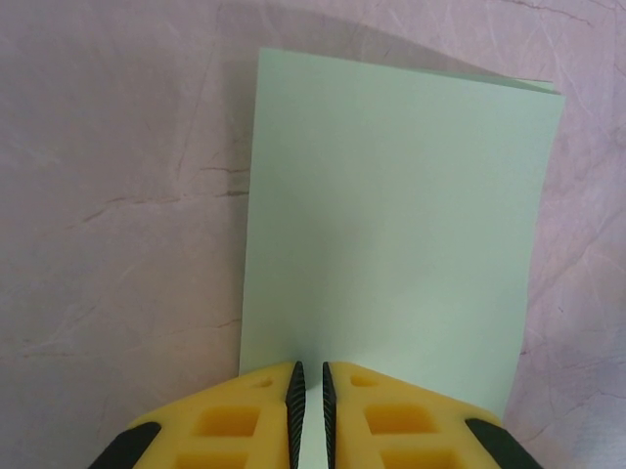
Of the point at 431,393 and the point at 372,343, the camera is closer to the point at 431,393.
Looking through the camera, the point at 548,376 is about 15.7 centimeters away.
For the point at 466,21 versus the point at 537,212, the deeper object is the point at 537,212.
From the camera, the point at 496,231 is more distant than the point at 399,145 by 2.6 centimeters.
